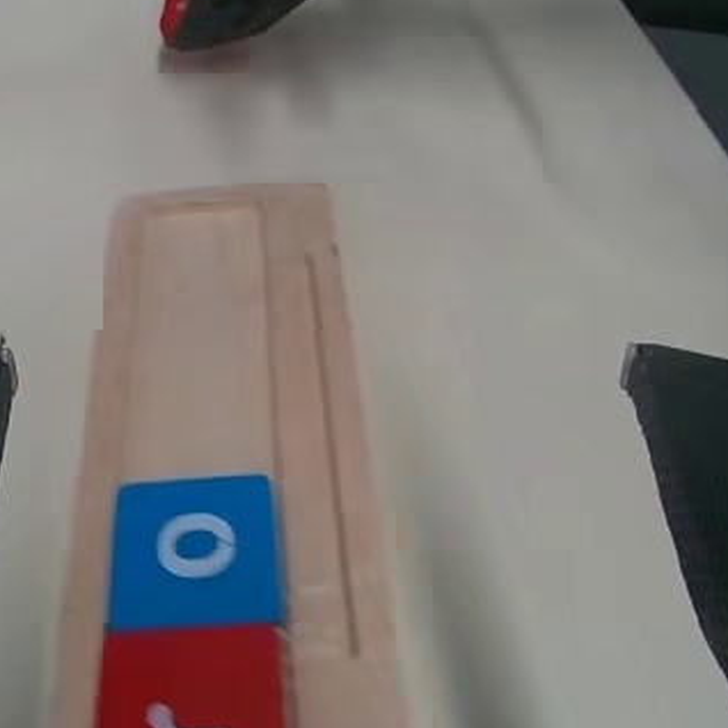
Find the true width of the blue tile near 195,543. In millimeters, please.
30

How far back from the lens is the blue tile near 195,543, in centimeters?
16.6

